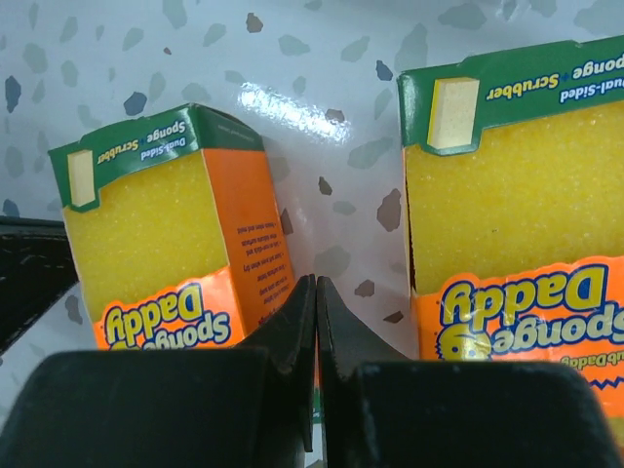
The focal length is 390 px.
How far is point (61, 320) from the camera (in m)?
0.243
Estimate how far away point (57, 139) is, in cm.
23.1
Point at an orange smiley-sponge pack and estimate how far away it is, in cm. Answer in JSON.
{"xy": [180, 253], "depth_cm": 14.4}
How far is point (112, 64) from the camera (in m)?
0.218
